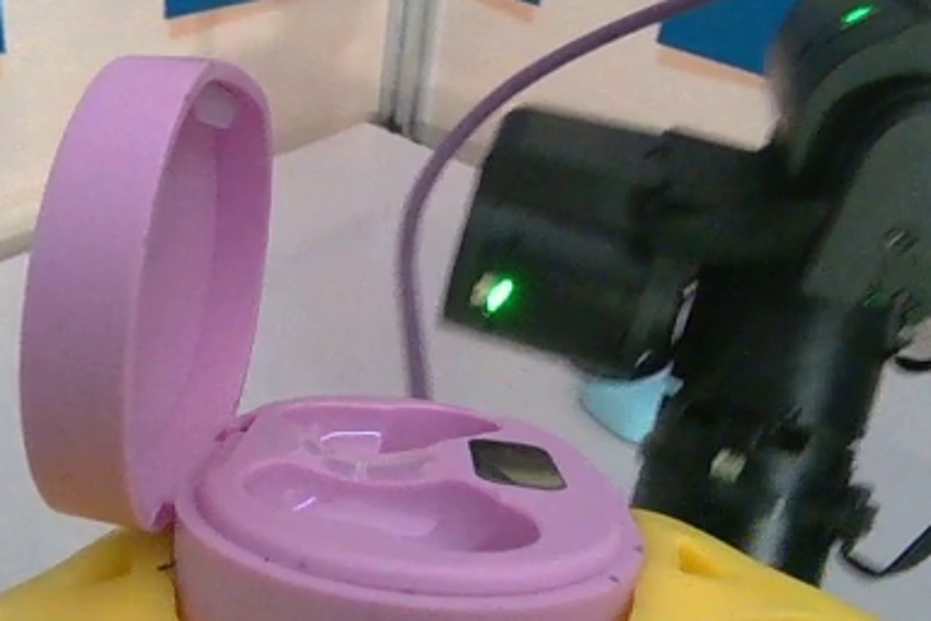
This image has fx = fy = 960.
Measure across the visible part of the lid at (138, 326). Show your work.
True size ≈ 3.5 cm
Edge pixels: (114, 521), (172, 59)
Apparent size = √((172 - 114)² + (521 - 59)²) = 466 px
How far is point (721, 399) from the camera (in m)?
0.261
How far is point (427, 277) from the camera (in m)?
0.656
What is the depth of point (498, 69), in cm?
86.8
